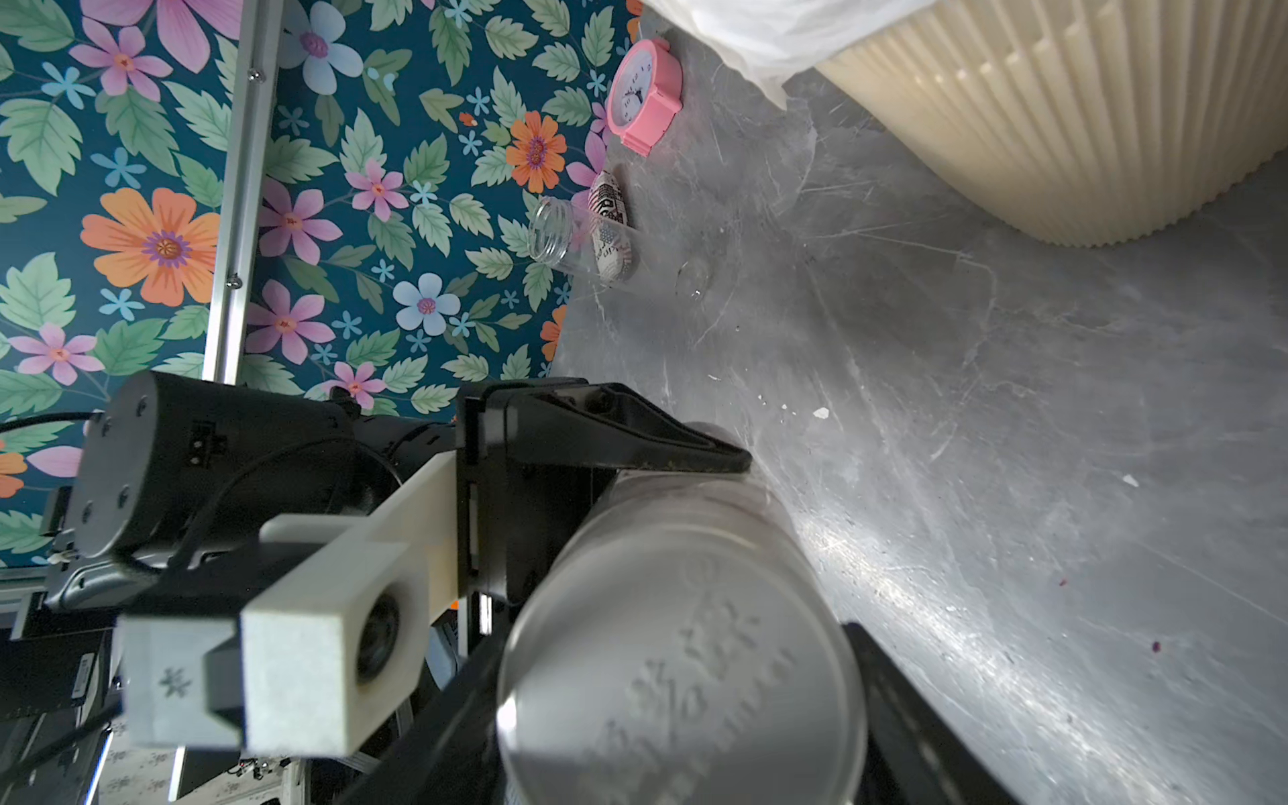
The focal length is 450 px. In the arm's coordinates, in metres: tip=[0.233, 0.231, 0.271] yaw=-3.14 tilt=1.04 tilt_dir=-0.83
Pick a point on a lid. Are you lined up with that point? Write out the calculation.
Lid: at (681, 689)
Spot straight below the gripper: (667, 649)
Gap right in the image ≈ 0.019 m
Gap up in the image ≈ 0.001 m
Image right, in the arm's axes = (cos(yaw), sin(yaw)) = (cos(-3.14), sin(-3.14)) = (-1.000, -0.002)
Image up, in the arm's axes = (-sin(yaw), cos(yaw)) = (0.002, -1.000)
Move = gap right × image right + gap up × image up = 0.019 × (-1.000, -0.002) + 0.001 × (0.002, -1.000) = (-0.019, -0.001) m
Target = tip + move = (0.233, 0.231) + (-0.019, -0.001) = (0.214, 0.230) m
Distance to move = √((-0.019)² + (-0.001)²) = 0.019 m
Lined up (within 0.02 m)? 0.019 < 0.02, so yes
